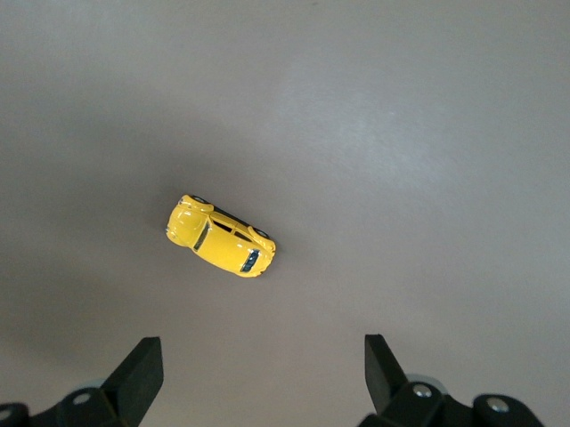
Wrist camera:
**To reach the yellow beetle car at (224, 240), how far do I go left or right, up or down, forward or back, in centimeters? Round it.**
left by 4 centimetres, up by 2 centimetres, forward by 14 centimetres

